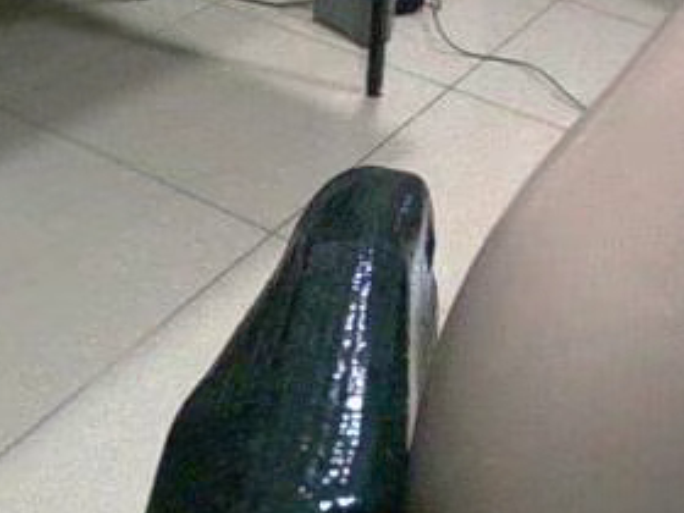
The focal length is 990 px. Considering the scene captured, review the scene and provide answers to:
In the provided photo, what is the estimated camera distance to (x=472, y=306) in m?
0.064

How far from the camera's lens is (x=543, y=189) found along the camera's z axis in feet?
0.207

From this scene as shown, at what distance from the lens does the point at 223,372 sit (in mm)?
70

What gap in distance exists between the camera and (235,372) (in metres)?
0.069
